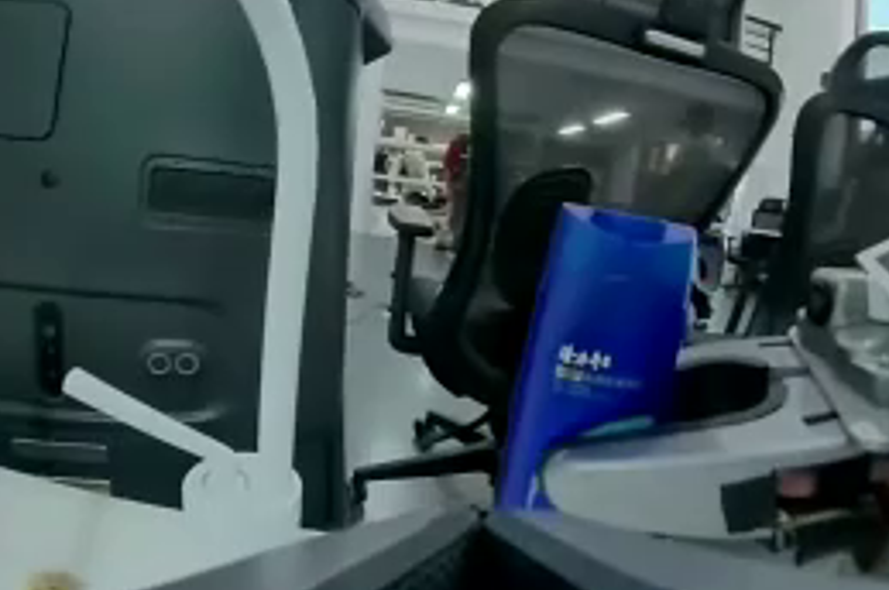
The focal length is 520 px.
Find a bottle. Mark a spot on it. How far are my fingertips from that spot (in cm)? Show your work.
Where the fingertips would meet: at (495, 490), depth ≈ 11.0 cm
Bottle: at (595, 348), depth ≈ 16.7 cm
Ahead = object depth - fingertip depth = 16.7 - 11.0 = 5.7 cm
Right of the fingertips ≈ 3.7 cm
Down from the fingertips ≈ -2.2 cm
Distance = √(ahead² + right² + down²) = √(5.7² + 3.7² + (-2.2)²) = 7.1 cm
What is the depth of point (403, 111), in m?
5.305
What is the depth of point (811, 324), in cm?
17.7
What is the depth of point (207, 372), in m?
0.456
